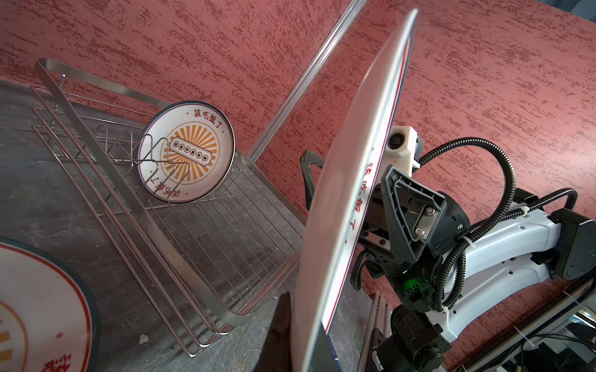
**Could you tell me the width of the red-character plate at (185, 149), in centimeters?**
My estimate is 17.6 cm.

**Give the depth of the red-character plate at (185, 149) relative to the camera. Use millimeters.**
It's roughly 374 mm from the lens.

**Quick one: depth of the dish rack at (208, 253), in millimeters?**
358 mm from the camera.

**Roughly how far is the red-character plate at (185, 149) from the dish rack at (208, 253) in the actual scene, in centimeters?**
The distance is about 17.7 cm.

